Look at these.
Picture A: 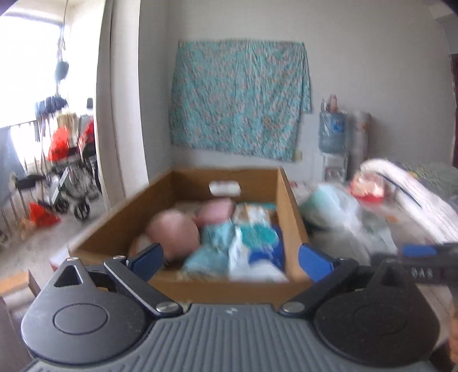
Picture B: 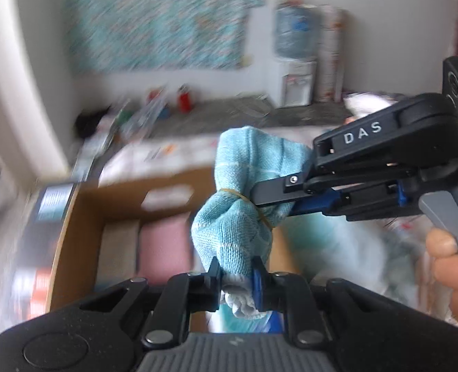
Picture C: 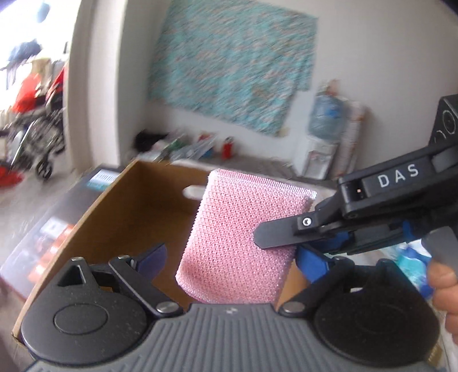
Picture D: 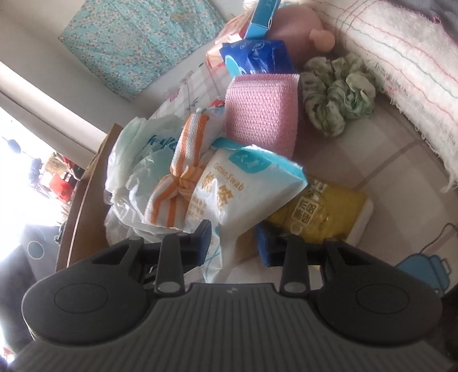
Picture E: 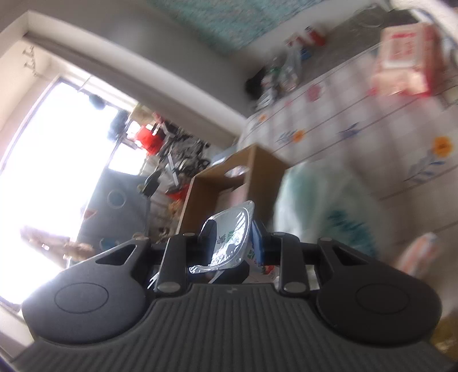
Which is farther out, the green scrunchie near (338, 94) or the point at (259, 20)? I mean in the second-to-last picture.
The point at (259, 20)

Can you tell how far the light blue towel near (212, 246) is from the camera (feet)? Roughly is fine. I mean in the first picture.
1 foot

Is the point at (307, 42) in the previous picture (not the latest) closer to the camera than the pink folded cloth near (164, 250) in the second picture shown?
Yes

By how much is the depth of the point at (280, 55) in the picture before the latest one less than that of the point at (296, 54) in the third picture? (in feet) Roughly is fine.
4 feet

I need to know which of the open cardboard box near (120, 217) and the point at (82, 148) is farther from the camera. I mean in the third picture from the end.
The point at (82, 148)

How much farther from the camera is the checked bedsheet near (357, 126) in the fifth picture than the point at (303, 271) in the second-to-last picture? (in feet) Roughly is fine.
1 foot

